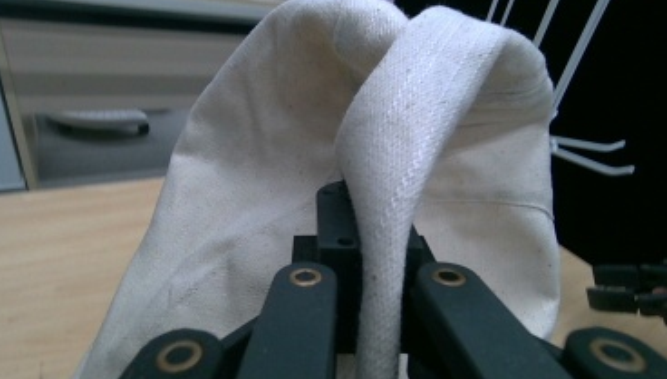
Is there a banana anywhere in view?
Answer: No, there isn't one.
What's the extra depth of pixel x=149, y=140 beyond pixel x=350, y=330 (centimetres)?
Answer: approx. 171.2cm
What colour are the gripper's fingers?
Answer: The gripper's fingers are black.
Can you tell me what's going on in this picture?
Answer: A robot gripper is at a piece of off-white cloth over a light wooden surface, with a cabinet and some white metal rods in the background.
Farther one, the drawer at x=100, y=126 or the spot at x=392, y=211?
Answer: the drawer
